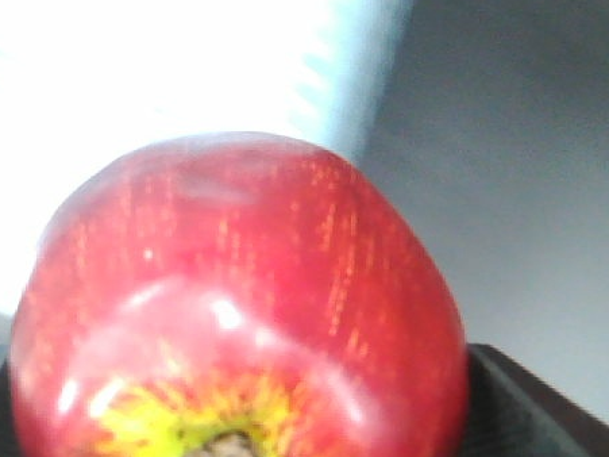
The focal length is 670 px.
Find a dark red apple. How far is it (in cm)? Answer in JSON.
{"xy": [239, 352], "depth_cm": 8.6}
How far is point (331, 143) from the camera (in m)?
0.360
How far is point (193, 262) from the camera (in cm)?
9.0
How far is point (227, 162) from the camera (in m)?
0.105
